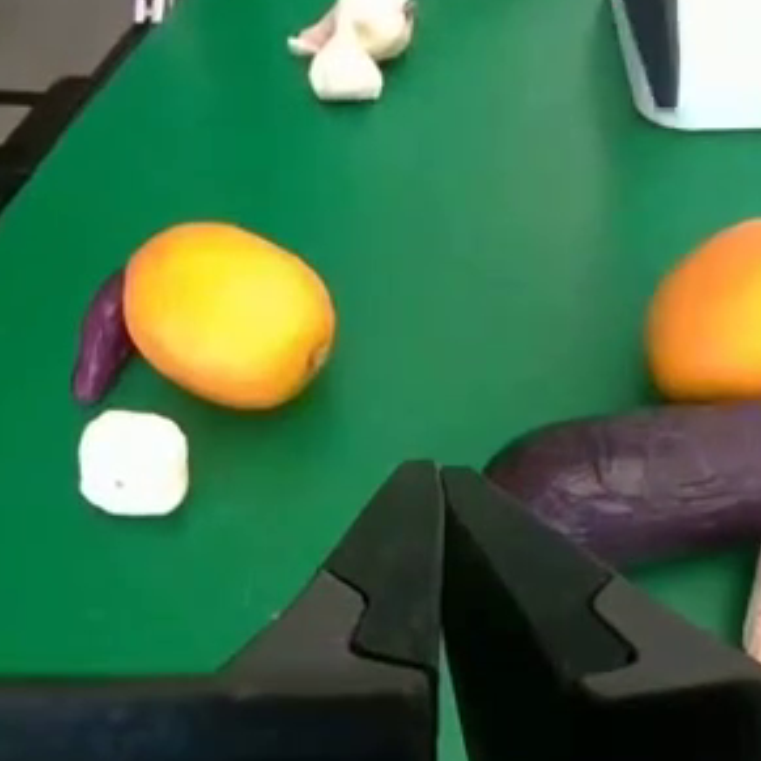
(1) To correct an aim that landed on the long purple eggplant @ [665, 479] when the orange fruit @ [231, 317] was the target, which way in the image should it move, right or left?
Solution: left
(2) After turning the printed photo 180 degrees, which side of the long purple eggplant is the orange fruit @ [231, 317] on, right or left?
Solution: right
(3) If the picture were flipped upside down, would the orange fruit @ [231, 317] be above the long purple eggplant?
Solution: no
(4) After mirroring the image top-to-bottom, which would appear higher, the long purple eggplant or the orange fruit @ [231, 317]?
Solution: the long purple eggplant
